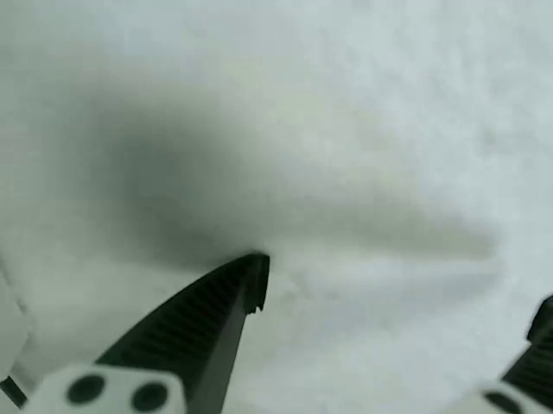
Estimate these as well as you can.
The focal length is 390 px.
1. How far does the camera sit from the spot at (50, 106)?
Looks like 11.1 cm.
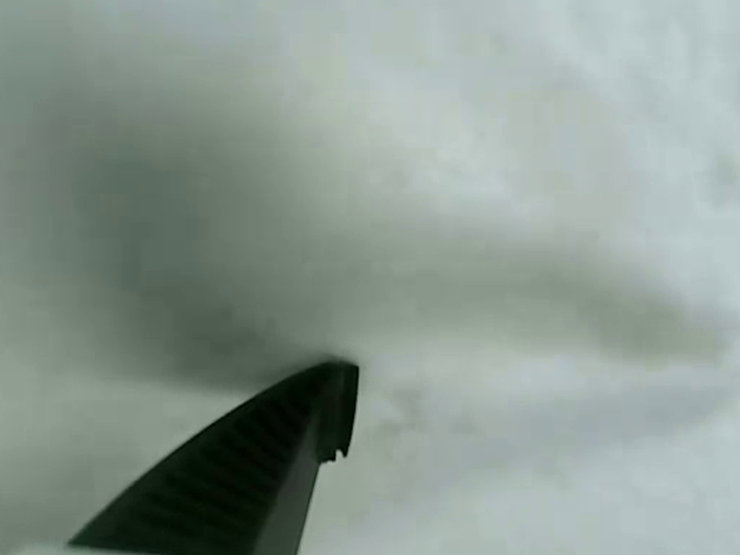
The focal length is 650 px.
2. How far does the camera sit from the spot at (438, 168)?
Looks like 11.4 cm.
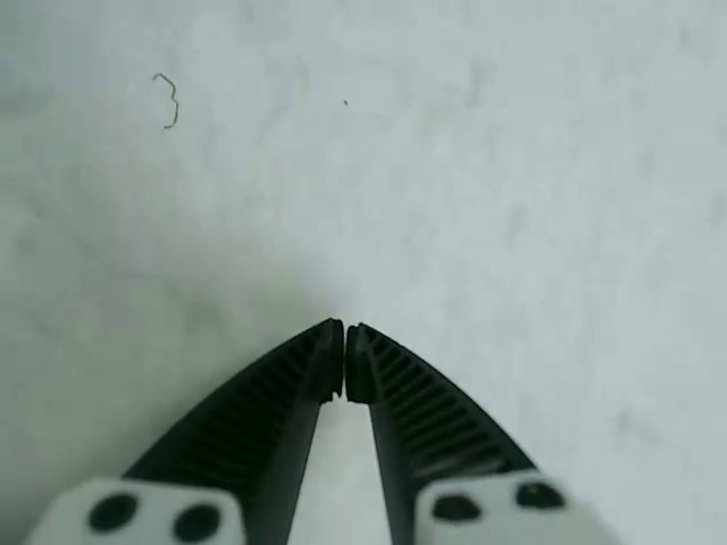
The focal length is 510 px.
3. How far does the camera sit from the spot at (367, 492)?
Looks like 13.6 cm.
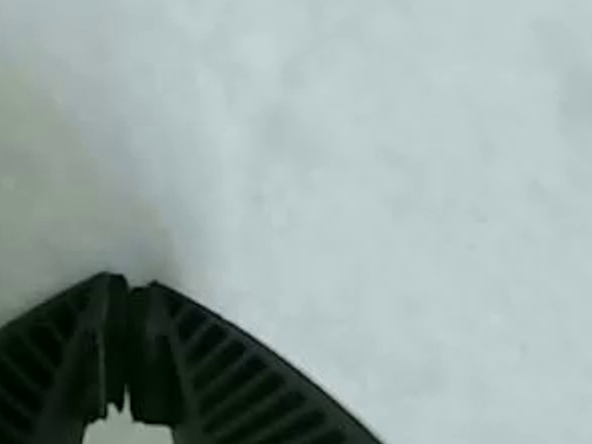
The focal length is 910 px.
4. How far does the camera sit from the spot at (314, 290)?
Looks like 12.0 cm.
